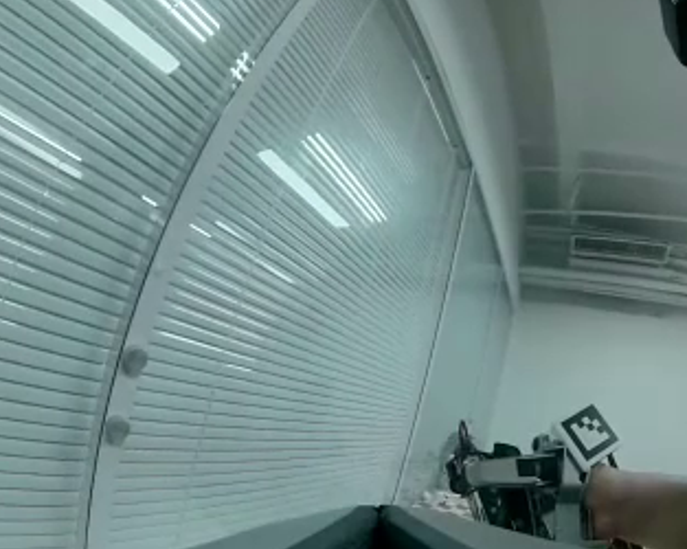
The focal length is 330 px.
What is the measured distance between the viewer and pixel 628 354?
10.247 ft

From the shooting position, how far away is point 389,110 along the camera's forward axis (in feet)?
3.50

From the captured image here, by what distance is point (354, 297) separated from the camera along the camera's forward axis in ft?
3.12

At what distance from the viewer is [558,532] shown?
23.7 centimetres

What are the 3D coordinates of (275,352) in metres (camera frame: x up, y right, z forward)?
(-0.165, -0.150, 0.702)

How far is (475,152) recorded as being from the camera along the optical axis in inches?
69.61

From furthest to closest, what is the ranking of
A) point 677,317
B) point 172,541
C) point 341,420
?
point 677,317, point 341,420, point 172,541

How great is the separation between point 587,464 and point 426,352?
1.22 meters

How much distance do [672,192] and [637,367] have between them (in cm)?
209.6

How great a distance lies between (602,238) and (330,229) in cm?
360.5

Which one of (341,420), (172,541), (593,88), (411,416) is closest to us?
(172,541)

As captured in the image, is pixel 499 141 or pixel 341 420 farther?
pixel 499 141

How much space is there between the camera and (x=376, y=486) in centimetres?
110.5

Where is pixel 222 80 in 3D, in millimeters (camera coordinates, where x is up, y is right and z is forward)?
(347, -213, 560)

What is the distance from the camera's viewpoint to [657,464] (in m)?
2.42

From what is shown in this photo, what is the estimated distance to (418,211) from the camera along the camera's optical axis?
50.33 inches

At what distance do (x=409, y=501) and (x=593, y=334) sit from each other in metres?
3.46

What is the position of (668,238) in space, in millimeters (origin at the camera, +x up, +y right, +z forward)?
(641, 3735, 2912)

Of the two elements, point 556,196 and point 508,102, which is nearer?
point 508,102

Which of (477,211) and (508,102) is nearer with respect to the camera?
(477,211)

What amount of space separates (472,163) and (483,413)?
2.35 metres

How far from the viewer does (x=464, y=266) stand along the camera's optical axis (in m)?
1.84

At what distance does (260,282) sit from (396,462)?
1.05 metres
